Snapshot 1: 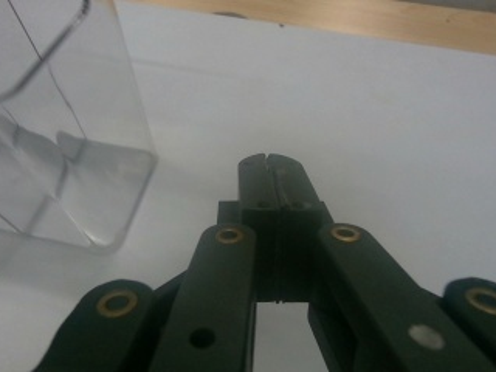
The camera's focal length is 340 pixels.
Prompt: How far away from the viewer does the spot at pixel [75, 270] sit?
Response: Approximately 142 millimetres.

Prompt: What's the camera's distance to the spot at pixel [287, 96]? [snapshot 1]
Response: Depth: 210 millimetres.

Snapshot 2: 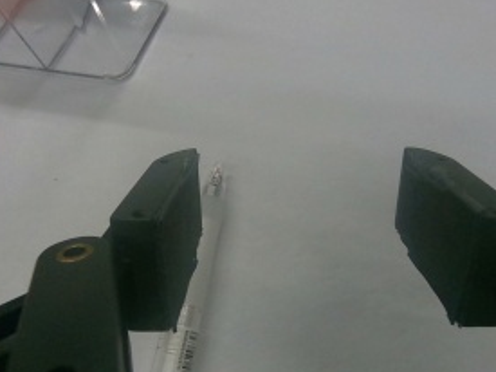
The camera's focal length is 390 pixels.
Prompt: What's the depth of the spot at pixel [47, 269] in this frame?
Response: 68 millimetres from the camera.

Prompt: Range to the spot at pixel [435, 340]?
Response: I'd estimate 120 millimetres.

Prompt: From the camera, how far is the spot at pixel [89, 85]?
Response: 192 millimetres.

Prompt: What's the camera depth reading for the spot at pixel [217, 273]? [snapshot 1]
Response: Estimated at 63 millimetres.

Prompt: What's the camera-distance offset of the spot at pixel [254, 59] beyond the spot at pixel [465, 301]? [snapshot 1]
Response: 172 millimetres more distance.

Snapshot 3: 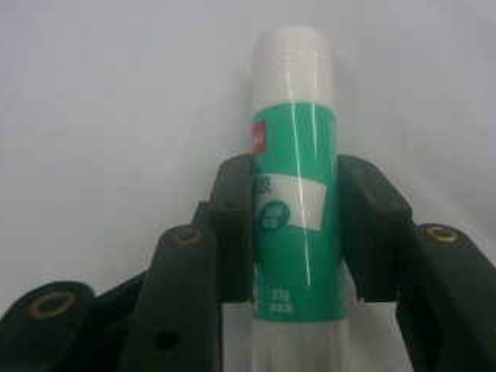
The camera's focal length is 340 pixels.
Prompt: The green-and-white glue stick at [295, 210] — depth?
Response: Around 74 millimetres.

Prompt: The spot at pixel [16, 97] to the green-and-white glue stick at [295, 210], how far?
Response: Looks like 113 millimetres.

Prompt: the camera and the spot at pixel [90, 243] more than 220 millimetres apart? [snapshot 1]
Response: no

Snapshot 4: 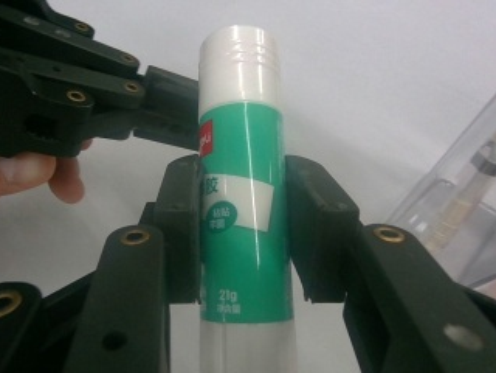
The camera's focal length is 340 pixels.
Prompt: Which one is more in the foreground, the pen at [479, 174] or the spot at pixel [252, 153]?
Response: That's the spot at pixel [252, 153].

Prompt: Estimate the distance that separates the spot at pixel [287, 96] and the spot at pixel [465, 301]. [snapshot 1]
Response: Somewhere around 170 millimetres.

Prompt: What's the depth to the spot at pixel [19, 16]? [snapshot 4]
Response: 103 millimetres.

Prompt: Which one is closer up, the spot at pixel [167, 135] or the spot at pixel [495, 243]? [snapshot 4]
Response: The spot at pixel [167, 135], by the look of it.

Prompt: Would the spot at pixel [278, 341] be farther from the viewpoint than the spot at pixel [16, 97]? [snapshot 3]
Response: no

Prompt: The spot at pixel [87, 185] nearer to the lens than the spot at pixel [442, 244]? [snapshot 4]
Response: no

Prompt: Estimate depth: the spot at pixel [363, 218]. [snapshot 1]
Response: Somewhere near 163 millimetres.

